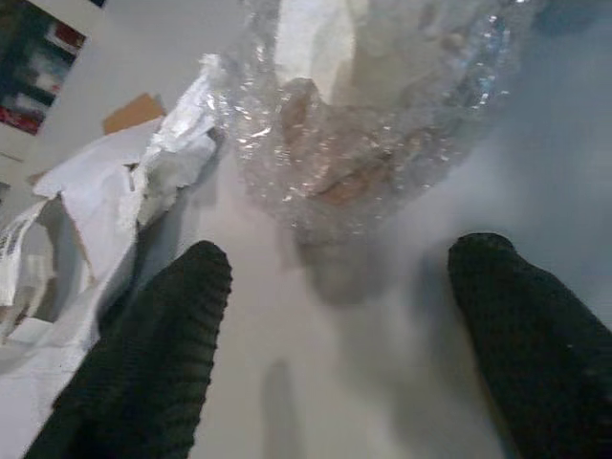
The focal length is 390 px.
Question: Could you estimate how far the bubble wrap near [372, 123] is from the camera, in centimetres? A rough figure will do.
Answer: Looks like 8 cm.

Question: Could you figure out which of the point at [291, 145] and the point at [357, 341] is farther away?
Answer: The point at [357, 341] is the more distant one.

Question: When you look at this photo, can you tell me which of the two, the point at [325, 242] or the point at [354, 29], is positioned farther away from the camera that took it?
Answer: That's the point at [325, 242].

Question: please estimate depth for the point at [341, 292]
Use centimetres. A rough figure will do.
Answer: Around 13 cm.

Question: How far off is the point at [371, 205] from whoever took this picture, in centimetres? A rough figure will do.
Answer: About 10 cm.

